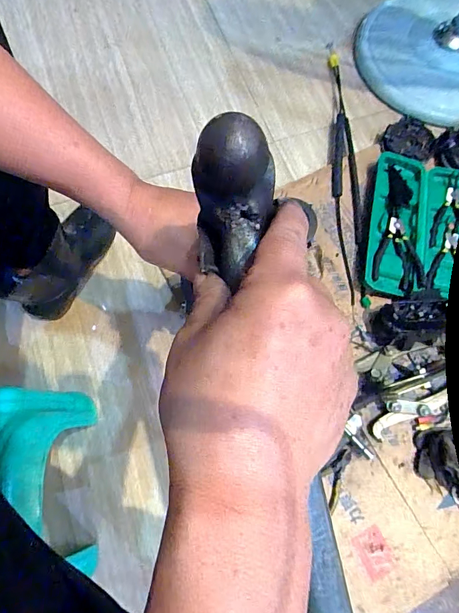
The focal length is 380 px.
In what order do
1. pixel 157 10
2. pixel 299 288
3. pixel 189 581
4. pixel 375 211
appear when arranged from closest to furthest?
1. pixel 189 581
2. pixel 299 288
3. pixel 375 211
4. pixel 157 10

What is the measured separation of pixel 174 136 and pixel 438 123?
0.61 m

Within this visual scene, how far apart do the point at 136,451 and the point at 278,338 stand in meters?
0.57

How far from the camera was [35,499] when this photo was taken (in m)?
0.45

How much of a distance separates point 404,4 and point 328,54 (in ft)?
0.81

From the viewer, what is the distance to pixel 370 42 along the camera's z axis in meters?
0.93

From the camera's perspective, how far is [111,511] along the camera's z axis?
601 mm

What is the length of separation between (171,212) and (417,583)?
627mm

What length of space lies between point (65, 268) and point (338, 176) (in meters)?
0.57

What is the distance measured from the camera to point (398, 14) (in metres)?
0.97

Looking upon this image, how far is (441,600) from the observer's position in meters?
0.57

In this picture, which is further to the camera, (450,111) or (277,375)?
(450,111)

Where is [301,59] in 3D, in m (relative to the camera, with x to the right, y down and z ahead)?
(0.178, -0.612, 0.953)

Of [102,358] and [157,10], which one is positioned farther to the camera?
[157,10]

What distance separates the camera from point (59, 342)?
0.69 metres

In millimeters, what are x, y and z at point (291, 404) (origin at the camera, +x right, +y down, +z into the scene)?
(23, 36, 140)

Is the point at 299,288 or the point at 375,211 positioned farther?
the point at 375,211

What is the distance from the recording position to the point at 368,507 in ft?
1.95

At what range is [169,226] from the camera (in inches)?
12.66

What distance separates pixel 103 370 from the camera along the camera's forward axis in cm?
67.4

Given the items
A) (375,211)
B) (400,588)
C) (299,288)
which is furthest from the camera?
(375,211)

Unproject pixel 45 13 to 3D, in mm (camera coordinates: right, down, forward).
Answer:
(-451, -716, 940)

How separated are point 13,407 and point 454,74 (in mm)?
1089
